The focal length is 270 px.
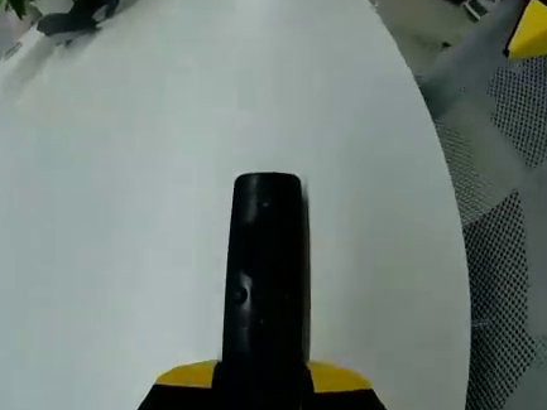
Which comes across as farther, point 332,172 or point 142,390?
point 332,172

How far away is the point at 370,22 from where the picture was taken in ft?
0.90

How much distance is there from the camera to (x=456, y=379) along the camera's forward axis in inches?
4.32

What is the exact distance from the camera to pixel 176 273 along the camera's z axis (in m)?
0.14

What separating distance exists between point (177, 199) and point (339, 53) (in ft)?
0.68

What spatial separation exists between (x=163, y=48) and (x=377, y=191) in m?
0.27

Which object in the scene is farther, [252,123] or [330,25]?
[330,25]

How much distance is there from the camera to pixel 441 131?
0.20m

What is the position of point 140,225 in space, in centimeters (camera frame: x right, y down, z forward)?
(-8.5, 1.2, 15.7)

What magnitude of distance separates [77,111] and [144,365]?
0.25 meters

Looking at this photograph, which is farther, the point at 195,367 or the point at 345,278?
the point at 345,278

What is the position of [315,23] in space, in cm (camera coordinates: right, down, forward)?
(5.1, -22.0, 26.5)

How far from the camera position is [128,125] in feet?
0.65

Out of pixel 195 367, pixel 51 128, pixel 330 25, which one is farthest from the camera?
pixel 330 25

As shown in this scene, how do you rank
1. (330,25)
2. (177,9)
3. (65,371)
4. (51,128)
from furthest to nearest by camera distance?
(177,9), (330,25), (51,128), (65,371)

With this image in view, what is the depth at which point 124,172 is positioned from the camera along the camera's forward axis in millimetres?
176

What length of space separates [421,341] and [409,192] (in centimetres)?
9.6

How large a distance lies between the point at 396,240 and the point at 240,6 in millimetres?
349

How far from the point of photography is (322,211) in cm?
15.9

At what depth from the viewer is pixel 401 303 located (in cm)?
13.4

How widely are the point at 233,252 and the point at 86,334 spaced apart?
11.5 cm

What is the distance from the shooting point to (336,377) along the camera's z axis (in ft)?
0.27

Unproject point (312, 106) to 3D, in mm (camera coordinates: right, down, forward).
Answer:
(30, -77, 197)
